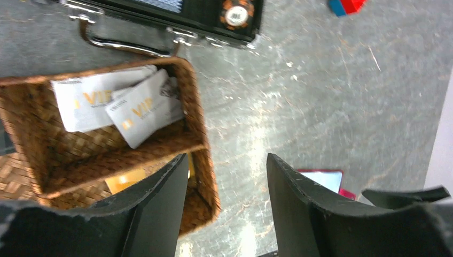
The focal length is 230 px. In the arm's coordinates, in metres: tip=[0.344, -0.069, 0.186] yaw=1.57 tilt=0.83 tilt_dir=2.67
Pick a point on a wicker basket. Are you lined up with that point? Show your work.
Wicker basket: at (67, 160)
Going straight down, the gripper lands at: (170, 125)
Offset right in the picture ~ -0.114 m
Offset up in the picture ~ -0.034 m
Picture right, in the arm's axes = (cos(yaw), sin(yaw)) = (cos(1.57), sin(1.57)) = (0.001, 1.000)
Picture up, in the arm's axes = (-sin(yaw), cos(yaw)) = (-1.000, 0.001)
Move = offset right * picture right + offset up * picture up = -0.114 * (0.001, 1.000) + (-0.034) * (-1.000, 0.001) = (0.034, -0.114) m
Goal = tip + move = (0.344, -0.069) + (0.034, -0.114) = (0.378, -0.183) m
Distance to move = sqrt(0.034**2 + (-0.114)**2) = 0.119 m
Lined up (within 0.02 m)? 0.119 >= 0.02, so no
